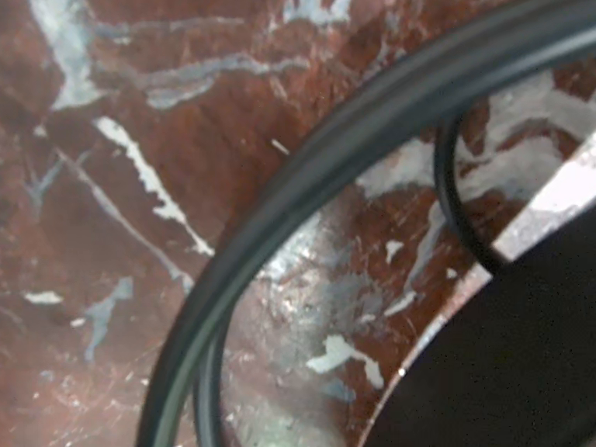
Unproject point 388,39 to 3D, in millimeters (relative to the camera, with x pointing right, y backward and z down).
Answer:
(15, -85, -29)

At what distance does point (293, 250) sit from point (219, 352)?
1.02 inches

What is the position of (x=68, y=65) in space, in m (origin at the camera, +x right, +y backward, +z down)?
(-0.037, -0.087, -0.024)

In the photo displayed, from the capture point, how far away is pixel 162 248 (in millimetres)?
104

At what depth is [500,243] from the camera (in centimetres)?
10.4

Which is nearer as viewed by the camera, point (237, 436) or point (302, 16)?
point (302, 16)

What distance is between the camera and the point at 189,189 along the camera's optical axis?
0.098m

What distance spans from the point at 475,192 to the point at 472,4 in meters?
0.033

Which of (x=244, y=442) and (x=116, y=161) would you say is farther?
(x=244, y=442)

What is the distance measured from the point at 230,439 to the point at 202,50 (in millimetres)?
86

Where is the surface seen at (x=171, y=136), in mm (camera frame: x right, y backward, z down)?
(-22, -93, -15)

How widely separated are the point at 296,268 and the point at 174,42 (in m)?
0.046

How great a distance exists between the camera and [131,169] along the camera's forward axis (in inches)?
3.77

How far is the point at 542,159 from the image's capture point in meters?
0.095

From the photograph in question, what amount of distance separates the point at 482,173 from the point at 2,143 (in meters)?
0.086

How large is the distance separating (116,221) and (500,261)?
0.248ft

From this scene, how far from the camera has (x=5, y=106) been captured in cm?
9.0

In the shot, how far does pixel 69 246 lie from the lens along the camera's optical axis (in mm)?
103

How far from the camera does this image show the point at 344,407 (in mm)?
124

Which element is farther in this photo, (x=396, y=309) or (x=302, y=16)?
(x=396, y=309)

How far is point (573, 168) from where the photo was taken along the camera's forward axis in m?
0.096
